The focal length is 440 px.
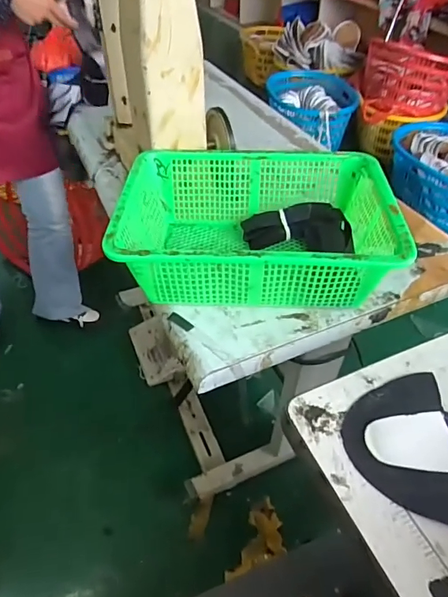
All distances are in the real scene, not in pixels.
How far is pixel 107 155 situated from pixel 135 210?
42.0 centimetres

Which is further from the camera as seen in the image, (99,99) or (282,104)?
(282,104)

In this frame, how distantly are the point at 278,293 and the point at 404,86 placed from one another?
214.9 centimetres

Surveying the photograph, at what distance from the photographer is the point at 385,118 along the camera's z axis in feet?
7.581

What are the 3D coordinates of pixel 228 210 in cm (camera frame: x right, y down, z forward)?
(0.9, -15.8, 78.8)

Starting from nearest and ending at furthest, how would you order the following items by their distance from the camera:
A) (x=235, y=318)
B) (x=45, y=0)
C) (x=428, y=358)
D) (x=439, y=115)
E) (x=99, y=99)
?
(x=428, y=358) → (x=235, y=318) → (x=45, y=0) → (x=99, y=99) → (x=439, y=115)

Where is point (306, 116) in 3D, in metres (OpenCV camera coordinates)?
(0.464, -1.021, 2.466)

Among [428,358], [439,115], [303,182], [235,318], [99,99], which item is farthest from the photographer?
[439,115]

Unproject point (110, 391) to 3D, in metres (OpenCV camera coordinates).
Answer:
(-0.372, 0.306, 1.445)

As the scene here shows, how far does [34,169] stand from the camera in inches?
47.39

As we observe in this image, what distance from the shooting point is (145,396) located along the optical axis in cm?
141.6

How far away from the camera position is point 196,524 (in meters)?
1.135

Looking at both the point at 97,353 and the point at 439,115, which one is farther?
the point at 439,115

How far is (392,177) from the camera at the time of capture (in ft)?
7.281

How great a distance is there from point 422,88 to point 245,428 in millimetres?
1947

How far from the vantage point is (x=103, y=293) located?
163.0 cm

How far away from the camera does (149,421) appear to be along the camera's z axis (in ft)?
4.514

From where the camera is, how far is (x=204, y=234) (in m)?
0.783

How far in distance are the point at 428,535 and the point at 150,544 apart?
992 millimetres

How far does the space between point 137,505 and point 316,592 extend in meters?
0.603

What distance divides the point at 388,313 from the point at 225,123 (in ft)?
1.486

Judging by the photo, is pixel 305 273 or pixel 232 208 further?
pixel 232 208

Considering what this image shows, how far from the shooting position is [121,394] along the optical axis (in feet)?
4.714
